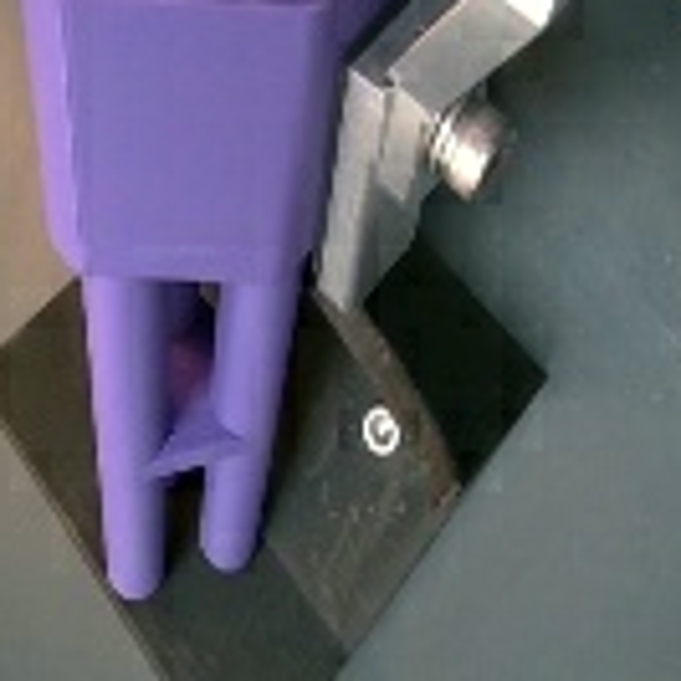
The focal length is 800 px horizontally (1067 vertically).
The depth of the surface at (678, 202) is 18.7 centimeters.
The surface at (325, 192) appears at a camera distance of 12.5 centimeters.
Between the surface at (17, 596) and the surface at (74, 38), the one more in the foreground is the surface at (74, 38).
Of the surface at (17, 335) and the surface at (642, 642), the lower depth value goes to the surface at (642, 642).
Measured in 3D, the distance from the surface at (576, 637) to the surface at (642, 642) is 1.4 centimeters.
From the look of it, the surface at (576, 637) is 20.7 centimeters from the camera.
